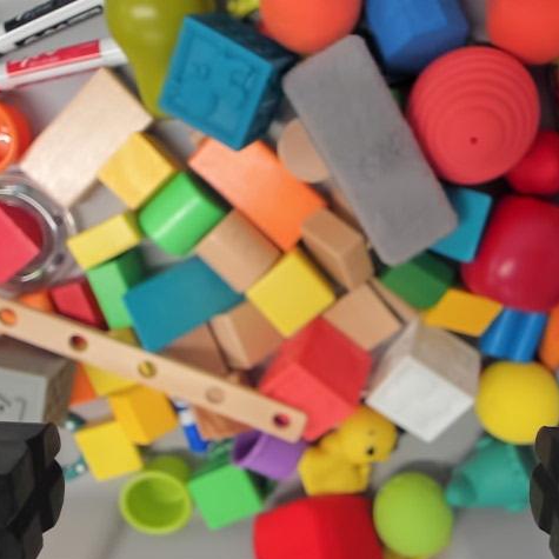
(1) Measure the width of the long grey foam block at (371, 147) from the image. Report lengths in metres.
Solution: It measures about 0.051 m.
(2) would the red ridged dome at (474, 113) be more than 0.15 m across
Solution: Nope
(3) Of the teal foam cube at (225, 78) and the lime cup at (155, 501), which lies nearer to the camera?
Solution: Looks like the teal foam cube.
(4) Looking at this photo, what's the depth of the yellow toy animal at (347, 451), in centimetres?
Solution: About 45.3 cm.
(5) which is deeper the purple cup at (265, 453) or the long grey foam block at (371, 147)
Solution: It would be the purple cup.
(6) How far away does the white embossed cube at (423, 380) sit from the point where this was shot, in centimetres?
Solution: The depth is 40.7 cm.
